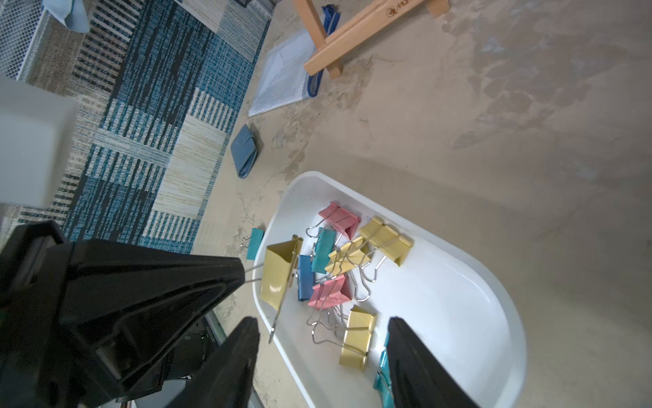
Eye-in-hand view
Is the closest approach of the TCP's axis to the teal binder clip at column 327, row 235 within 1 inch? No.
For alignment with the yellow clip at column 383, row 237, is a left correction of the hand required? No.
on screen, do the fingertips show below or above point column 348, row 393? Above.
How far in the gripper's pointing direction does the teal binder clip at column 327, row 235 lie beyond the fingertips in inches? 6.9 inches.
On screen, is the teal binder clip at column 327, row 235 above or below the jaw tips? Above.
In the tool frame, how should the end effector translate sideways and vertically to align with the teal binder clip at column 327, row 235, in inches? Right by 0.2 inches, then down by 3.0 inches.
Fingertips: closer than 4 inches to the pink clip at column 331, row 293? No.
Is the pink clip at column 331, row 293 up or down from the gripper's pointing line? Down.
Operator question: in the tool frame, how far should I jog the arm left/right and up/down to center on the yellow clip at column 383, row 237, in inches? Right by 2.5 inches, then down by 1.9 inches.
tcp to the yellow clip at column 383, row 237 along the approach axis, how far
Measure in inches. 5.3 inches.
